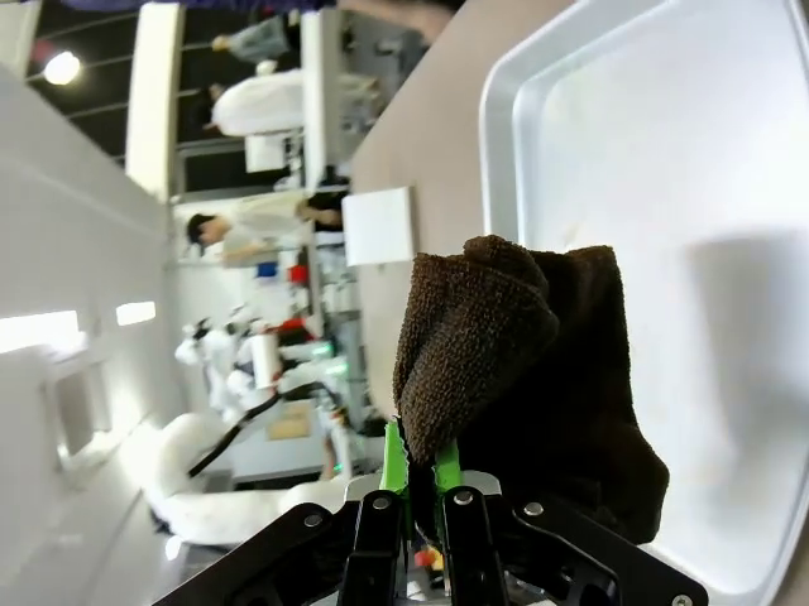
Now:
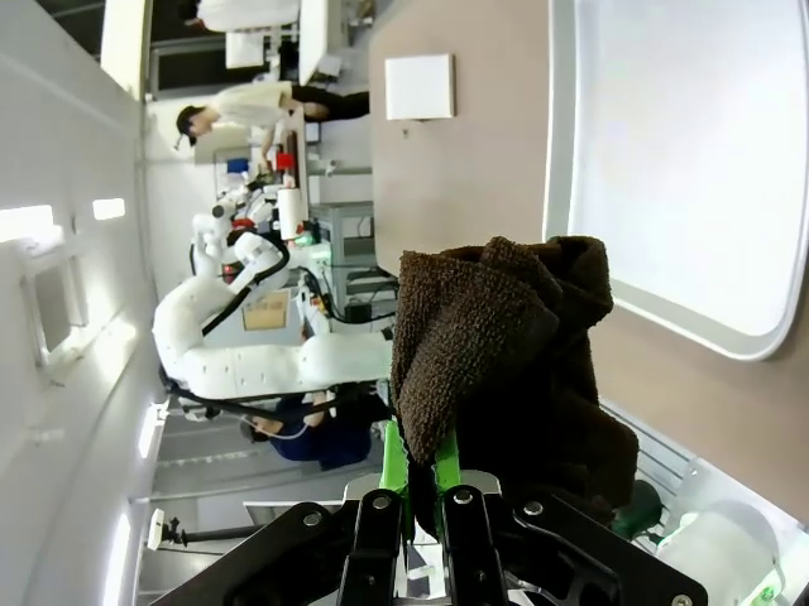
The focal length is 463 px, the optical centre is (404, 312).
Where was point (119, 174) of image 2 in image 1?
[146, 278]
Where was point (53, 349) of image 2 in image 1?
[75, 453]
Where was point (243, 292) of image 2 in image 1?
[235, 430]
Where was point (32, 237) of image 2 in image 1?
[52, 345]
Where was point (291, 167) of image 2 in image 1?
[303, 282]
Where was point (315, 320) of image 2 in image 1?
[336, 431]
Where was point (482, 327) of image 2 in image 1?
moved
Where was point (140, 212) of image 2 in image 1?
[170, 316]
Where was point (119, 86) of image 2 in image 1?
[143, 189]
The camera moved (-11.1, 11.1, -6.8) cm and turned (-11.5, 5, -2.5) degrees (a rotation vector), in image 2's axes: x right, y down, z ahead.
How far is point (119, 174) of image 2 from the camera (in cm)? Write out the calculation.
Same point in image 1: (146, 278)
Lens distortion: too large to triangulate
Estimated depth ≈ 428.9 cm
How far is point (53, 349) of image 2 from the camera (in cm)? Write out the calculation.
Same point in image 1: (75, 453)
Lens distortion: too large to triangulate
Estimated depth ≈ 241.2 cm
